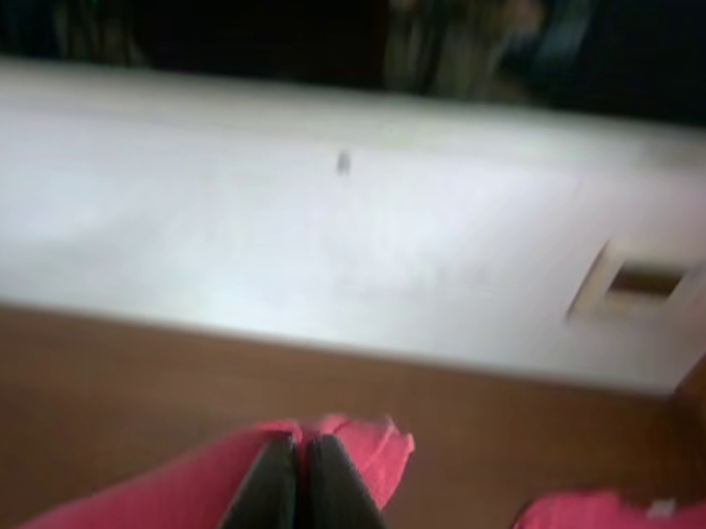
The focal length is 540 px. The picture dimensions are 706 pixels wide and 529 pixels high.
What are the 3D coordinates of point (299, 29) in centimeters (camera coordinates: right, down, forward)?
(-6.1, -26.4, 60.3)

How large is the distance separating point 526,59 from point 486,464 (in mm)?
513

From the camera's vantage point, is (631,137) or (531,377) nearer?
(631,137)

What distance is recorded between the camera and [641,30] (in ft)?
1.95

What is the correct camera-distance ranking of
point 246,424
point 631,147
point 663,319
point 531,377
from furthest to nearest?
1. point 531,377
2. point 663,319
3. point 246,424
4. point 631,147

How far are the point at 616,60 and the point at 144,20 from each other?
52.8 centimetres

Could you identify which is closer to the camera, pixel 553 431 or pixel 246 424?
pixel 246 424

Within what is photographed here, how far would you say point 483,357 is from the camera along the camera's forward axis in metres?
0.86

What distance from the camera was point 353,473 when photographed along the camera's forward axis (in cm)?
7.8

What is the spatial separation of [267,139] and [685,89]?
18.45 inches

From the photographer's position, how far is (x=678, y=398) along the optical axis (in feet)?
2.89

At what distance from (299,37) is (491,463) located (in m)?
0.60

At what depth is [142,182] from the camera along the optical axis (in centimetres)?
67.9

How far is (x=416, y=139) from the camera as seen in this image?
0.63 meters

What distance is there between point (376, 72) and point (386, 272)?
0.27 meters

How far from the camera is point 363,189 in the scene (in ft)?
2.20

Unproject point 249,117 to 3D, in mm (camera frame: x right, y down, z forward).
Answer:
(-121, -170, 619)

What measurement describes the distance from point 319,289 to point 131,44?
1.323 ft

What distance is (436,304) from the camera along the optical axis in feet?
2.60

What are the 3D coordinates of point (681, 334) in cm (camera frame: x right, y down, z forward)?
(46.0, 9.9, 80.7)

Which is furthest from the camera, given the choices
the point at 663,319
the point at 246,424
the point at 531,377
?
the point at 531,377

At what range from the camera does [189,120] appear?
62.1cm
